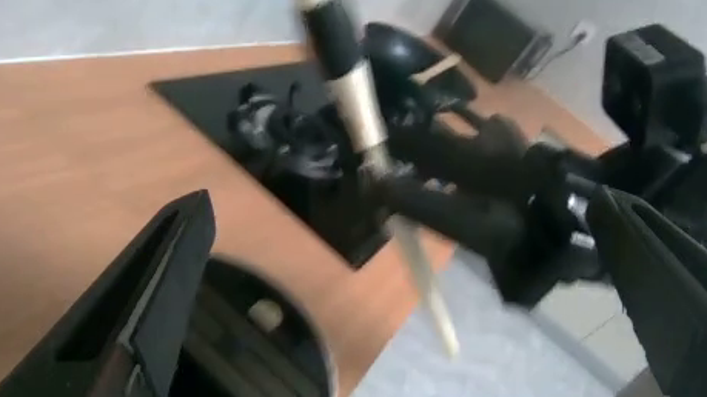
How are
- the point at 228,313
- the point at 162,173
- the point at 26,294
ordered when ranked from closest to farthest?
1. the point at 228,313
2. the point at 26,294
3. the point at 162,173

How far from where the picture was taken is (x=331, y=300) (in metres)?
0.626

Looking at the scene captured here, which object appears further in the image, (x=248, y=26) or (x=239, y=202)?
(x=248, y=26)

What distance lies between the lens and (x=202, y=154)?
0.700 m

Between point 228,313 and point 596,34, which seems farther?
point 596,34

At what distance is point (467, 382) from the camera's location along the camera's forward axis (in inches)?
68.86

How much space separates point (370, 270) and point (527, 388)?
1459mm

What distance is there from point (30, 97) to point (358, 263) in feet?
1.492

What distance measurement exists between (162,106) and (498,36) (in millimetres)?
1316

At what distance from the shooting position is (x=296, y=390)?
26.1 centimetres

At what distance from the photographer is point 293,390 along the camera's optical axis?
0.853 ft

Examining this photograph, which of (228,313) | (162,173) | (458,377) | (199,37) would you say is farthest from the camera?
(458,377)

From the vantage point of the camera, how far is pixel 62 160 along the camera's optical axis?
1.794ft

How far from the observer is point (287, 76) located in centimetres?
102.9

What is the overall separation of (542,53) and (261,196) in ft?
5.112

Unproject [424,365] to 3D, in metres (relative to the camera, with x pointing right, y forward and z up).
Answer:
(0.253, 1.711, -0.587)

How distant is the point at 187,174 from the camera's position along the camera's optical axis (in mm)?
648

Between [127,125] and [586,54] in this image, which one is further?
[586,54]

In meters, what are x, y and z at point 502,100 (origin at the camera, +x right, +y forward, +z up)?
(0.487, 1.615, 0.315)

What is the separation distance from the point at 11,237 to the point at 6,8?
305 millimetres

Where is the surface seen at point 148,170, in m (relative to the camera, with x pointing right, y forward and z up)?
(-0.247, 0.614, 0.034)

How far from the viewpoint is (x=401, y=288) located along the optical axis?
738mm

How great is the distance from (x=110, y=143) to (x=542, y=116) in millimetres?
1510
